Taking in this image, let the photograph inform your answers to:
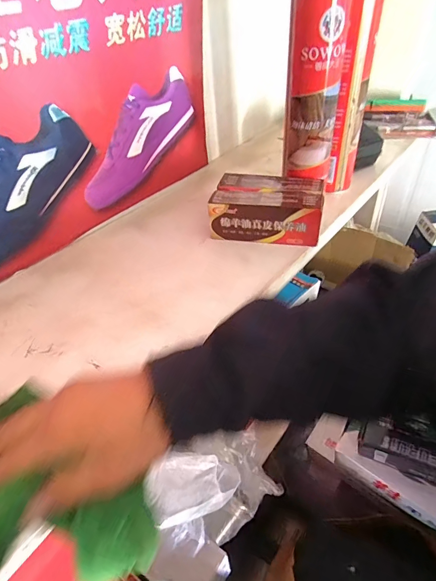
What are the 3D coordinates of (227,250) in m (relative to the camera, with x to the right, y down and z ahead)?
(0.012, -0.052, 0.476)

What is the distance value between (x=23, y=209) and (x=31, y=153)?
2.59 inches

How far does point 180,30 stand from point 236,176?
0.189 m

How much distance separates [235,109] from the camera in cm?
62.9

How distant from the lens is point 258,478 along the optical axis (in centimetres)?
51.5

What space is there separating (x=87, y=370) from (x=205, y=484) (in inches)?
7.70

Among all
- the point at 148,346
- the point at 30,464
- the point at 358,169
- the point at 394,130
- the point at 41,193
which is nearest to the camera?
the point at 30,464

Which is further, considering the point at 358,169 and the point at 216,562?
the point at 358,169

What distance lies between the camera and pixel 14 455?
238mm

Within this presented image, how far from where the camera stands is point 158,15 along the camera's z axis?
17.10 inches

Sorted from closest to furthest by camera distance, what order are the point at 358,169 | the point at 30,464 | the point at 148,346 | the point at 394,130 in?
the point at 30,464 < the point at 148,346 < the point at 358,169 < the point at 394,130

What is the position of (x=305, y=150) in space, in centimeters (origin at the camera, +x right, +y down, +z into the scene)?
(11.0, -17.6, 45.7)

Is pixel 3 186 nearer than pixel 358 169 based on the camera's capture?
Yes

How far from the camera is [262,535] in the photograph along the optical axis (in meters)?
0.742

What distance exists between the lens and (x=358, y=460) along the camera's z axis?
53.9 cm

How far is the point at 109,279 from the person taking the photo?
1.456ft

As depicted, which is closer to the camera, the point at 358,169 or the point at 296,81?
the point at 296,81

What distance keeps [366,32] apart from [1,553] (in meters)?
0.537

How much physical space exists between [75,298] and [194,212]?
215 mm

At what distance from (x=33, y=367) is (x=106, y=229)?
244mm

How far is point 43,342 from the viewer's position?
370mm

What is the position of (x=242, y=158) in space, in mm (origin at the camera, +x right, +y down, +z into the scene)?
(44, -235, 648)

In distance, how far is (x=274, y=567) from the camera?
0.654 m
